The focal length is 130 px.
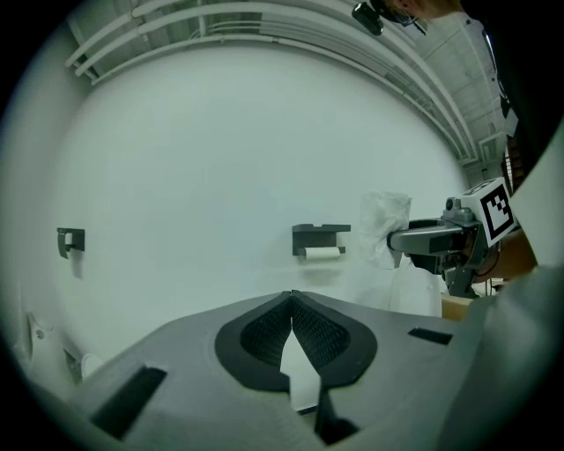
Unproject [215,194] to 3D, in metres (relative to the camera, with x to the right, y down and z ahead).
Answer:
(-0.229, -0.104, 0.408)

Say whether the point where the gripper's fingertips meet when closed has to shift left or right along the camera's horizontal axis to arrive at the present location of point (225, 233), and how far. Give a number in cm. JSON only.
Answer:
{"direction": "left", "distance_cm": 19.7}

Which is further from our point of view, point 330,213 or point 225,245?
point 330,213

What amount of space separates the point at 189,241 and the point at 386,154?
1.062m

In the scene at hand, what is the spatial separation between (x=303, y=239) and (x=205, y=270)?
33.8 centimetres

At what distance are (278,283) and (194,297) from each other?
28.7cm

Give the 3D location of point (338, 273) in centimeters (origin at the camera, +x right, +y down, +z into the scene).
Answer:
(20.5, 18.3, 46.7)

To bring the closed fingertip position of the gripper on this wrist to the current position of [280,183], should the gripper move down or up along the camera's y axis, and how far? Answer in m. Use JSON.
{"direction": "up", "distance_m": 0.202}

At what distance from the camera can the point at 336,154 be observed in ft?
1.738

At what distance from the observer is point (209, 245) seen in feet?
1.271

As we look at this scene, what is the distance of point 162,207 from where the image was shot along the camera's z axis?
362mm

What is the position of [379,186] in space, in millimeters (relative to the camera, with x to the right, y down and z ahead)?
(473, -195, 568)

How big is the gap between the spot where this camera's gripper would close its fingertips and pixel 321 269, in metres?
0.385

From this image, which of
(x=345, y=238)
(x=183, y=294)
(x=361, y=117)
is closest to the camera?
(x=183, y=294)

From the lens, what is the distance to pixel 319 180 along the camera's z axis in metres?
0.494

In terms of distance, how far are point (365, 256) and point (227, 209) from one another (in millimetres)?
397

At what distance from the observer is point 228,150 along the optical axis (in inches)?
16.98

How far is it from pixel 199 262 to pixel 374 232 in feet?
1.508

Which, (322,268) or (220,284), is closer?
(220,284)

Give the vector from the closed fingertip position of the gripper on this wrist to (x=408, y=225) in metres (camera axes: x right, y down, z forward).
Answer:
(0.165, -0.053, 0.036)

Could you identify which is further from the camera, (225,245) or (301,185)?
(301,185)

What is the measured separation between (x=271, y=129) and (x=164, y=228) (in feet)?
1.809

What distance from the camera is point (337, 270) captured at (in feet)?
1.533

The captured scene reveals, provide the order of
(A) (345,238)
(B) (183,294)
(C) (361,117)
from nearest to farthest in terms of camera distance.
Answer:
(B) (183,294)
(A) (345,238)
(C) (361,117)

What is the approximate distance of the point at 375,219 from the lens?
15.7 centimetres

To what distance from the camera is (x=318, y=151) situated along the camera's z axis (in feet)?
1.677

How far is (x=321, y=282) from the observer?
1.481 feet
